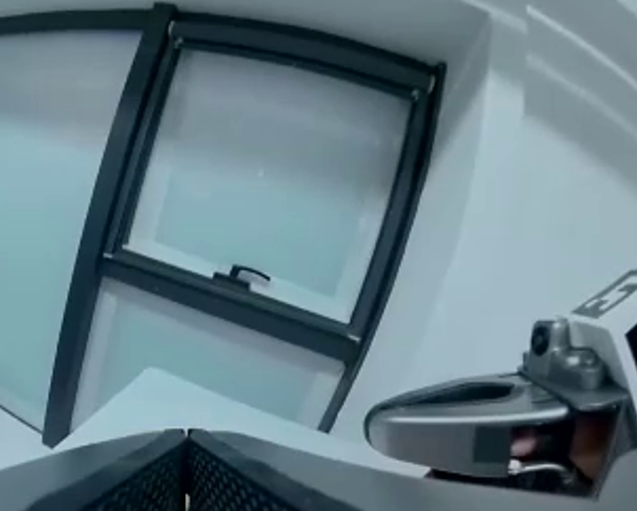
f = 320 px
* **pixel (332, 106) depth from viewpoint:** 97.2 cm
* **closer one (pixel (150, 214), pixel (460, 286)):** pixel (460, 286)
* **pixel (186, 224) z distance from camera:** 93.2 cm
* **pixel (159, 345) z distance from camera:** 93.2 cm
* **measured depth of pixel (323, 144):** 97.5 cm
